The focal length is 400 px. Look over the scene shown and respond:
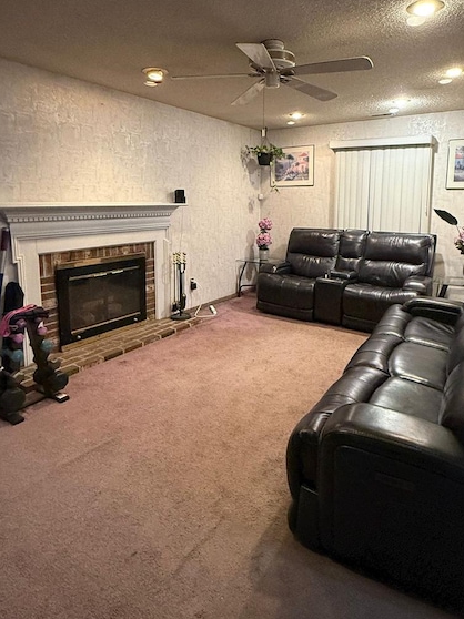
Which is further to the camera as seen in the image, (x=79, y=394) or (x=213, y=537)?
(x=79, y=394)

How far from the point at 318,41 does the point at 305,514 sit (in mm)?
2586

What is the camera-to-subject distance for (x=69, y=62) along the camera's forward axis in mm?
2836

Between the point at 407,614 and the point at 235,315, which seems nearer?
the point at 407,614

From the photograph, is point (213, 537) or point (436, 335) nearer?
point (213, 537)

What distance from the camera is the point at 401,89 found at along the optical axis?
3.31m

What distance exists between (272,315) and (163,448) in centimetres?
272

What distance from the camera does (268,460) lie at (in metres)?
2.26

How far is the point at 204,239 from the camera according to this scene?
4.93 m

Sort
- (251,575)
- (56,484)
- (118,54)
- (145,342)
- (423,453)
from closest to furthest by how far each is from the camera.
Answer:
(423,453) < (251,575) < (56,484) < (118,54) < (145,342)

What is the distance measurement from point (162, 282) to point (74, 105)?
1941 millimetres

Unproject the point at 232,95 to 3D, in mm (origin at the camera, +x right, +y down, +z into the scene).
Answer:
(8, -2062, 3590)

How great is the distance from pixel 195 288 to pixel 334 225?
2.10 metres

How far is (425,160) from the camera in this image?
442 centimetres

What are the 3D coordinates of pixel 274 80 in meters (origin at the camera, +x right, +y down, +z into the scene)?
(0.28, -1.49, 2.40)

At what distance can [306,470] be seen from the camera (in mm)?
1680

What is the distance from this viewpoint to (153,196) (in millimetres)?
4183

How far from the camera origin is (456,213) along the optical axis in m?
4.41

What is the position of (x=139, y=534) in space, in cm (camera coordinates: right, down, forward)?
(-38, 91, 186)

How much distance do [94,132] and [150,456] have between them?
2777 mm

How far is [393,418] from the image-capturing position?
57.4 inches

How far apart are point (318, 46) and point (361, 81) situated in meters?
0.94

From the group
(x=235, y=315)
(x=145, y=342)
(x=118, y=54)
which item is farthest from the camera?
(x=235, y=315)
